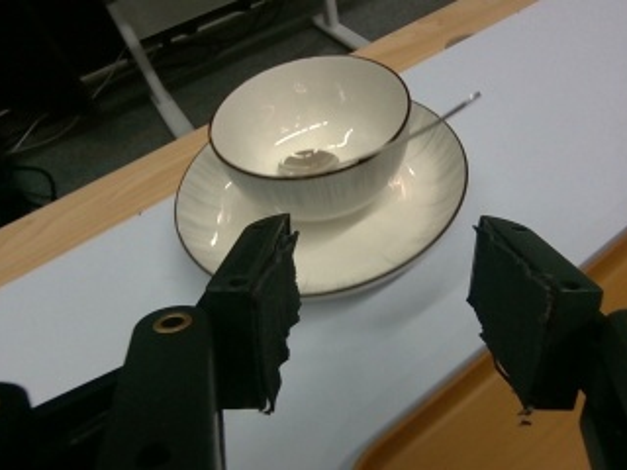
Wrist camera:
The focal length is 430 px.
* **the matching white plate @ <390, 230> depth (from camera):** 0.255 m
* **straight-line distance the white bowl @ <322, 126> to the matching white plate @ <390, 230>:** 0.085 m
* **depth reading for the spot at <535, 79>:** 0.334 m
* **the spot at <592, 232> distance from viewpoint:** 0.235 m
* **camera depth of the spot at <10, 308>:** 0.287 m
* **range to the white bowl @ <322, 126>:** 0.282 m
* **the spot at <6, 316> vs the spot at <269, 437> nearer camera:** The spot at <269, 437>
